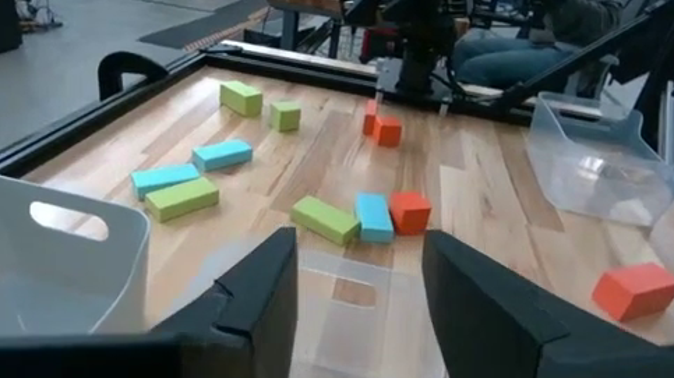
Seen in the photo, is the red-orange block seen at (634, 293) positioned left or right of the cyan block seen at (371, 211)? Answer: Right
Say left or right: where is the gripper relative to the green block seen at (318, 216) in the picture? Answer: Right
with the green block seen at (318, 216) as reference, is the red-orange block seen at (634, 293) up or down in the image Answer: Down
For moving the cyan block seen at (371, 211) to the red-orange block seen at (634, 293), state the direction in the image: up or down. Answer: Down
